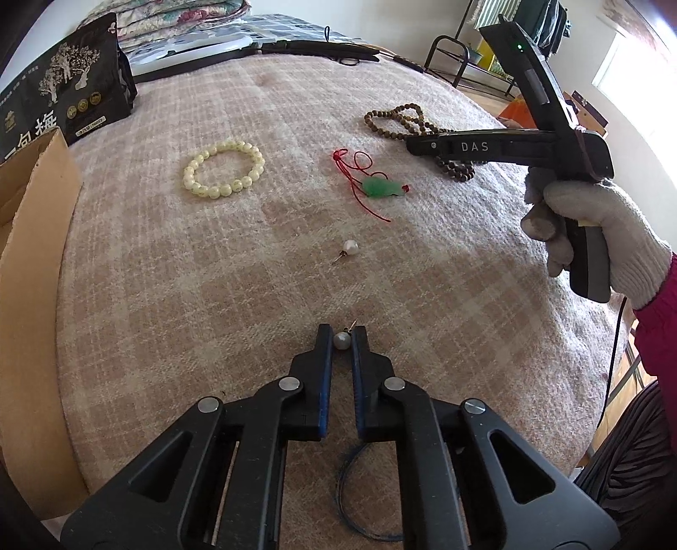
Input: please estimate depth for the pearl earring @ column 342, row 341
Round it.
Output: 12cm
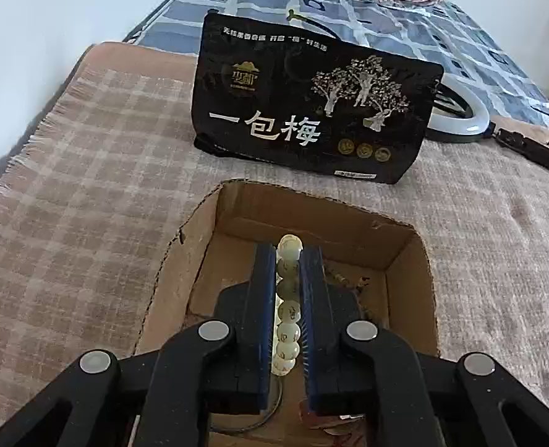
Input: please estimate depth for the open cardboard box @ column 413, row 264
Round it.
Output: 28cm
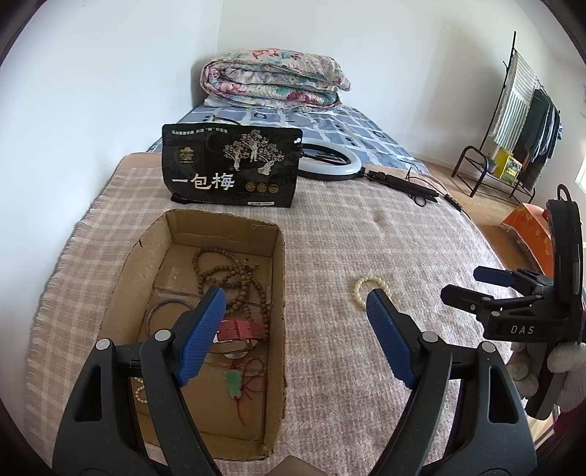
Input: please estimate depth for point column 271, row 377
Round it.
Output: 18cm
